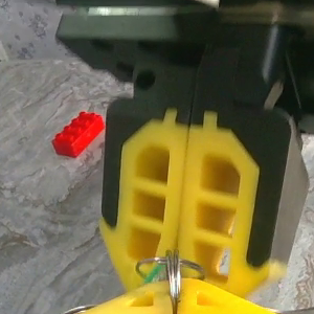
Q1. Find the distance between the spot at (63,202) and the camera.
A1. Approximately 43.1 centimeters.

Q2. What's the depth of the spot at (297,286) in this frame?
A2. Approximately 30.5 centimeters.

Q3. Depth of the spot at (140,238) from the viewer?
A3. Approximately 12.0 centimeters.

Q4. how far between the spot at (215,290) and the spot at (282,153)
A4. Approximately 3.6 centimeters.

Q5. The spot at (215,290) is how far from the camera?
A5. Approximately 8.3 centimeters.

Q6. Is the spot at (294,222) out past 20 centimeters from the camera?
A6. No.

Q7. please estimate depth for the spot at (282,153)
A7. Approximately 9.6 centimeters.

